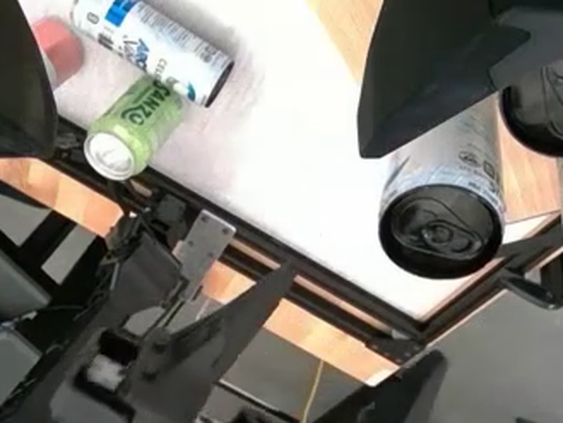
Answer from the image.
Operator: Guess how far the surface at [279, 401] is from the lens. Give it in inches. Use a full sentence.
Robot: Looking through the camera, the surface at [279, 401] is about 101.9 in away.
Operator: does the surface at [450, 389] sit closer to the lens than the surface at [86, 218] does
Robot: No.
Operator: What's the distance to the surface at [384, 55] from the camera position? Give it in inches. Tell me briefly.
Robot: The surface at [384, 55] sits 3.7 in from the camera.
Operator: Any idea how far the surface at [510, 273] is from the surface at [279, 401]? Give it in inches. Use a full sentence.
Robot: The estimated distance from the surface at [279, 401] to the surface at [510, 273] is 85.0 in.
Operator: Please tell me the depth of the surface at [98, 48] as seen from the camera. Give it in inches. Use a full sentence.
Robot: From the look of it, the surface at [98, 48] is 24.1 in from the camera.
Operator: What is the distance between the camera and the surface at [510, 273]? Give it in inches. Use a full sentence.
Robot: From where the picture was taken, the surface at [510, 273] is about 24.1 in away.
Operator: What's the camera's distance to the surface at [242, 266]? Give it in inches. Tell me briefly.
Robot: The surface at [242, 266] sits 29.5 in from the camera.
